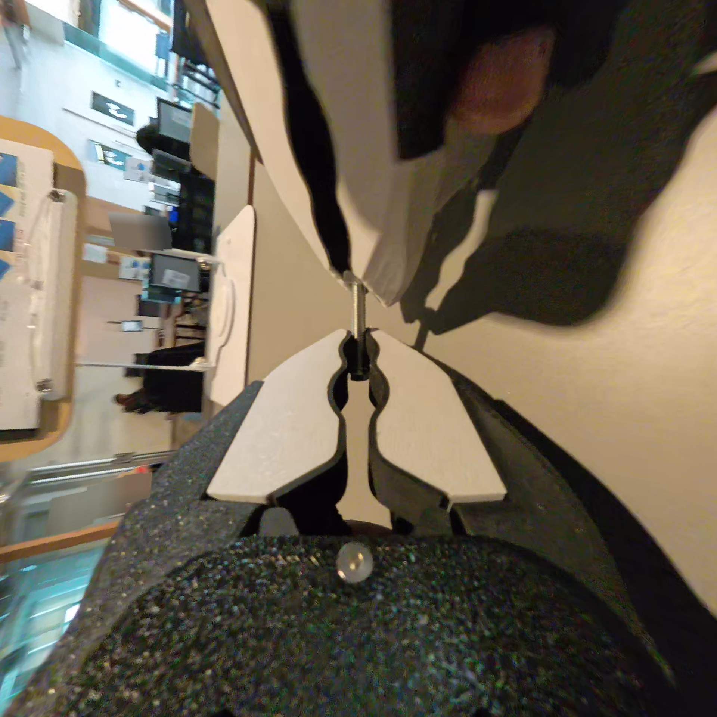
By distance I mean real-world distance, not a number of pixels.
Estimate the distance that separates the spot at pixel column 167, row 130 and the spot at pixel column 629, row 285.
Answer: 2758 millimeters
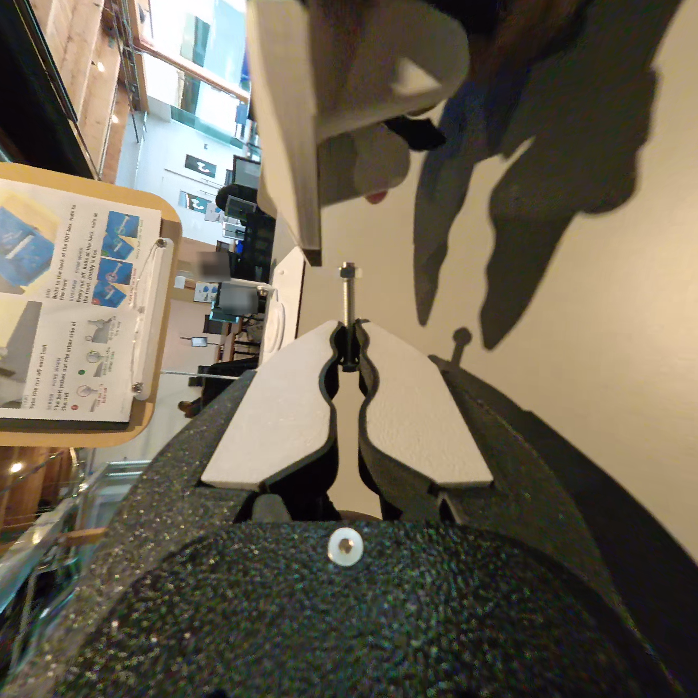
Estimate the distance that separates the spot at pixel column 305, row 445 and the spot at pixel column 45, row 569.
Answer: 7203 millimeters
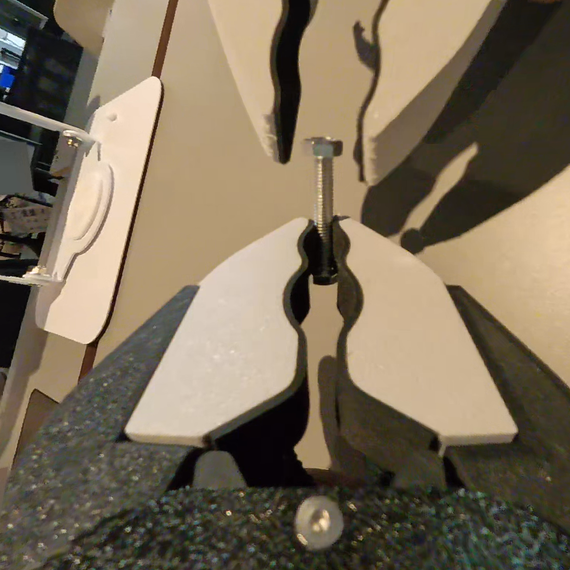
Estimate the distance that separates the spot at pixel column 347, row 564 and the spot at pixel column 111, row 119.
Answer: 419 millimeters
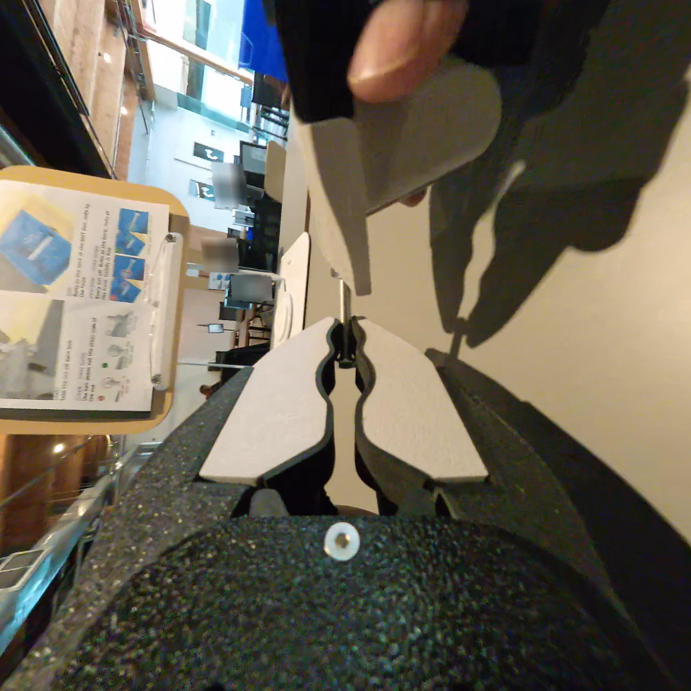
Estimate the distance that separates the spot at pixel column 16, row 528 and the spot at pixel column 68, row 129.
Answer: 5039 millimeters
